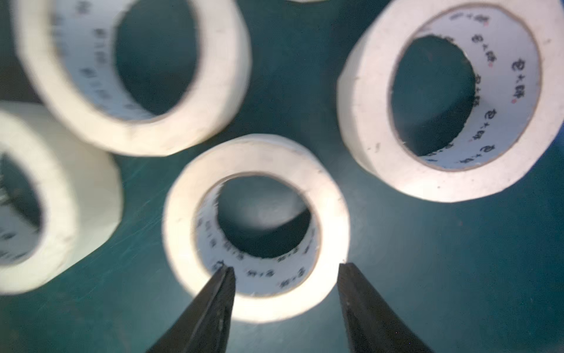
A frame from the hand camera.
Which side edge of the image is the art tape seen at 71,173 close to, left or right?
left
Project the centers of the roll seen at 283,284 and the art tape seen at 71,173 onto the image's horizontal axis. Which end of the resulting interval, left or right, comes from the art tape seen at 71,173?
left
